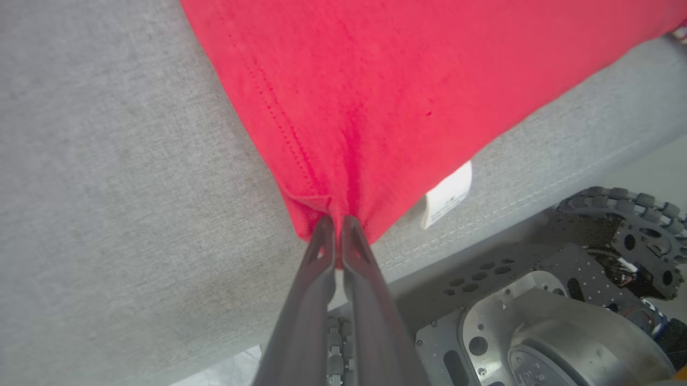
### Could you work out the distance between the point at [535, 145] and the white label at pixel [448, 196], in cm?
Looks like 6.9 cm.

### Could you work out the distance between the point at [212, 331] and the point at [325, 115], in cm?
Looks like 11.0 cm.

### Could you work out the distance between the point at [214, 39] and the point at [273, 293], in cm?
Looks like 11.1 cm.

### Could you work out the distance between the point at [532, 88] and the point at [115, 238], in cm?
Looks like 20.6 cm.

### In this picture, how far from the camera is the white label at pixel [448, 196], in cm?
I'd estimate 12.4 cm.

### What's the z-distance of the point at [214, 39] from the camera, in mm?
Approximately 104 mm.

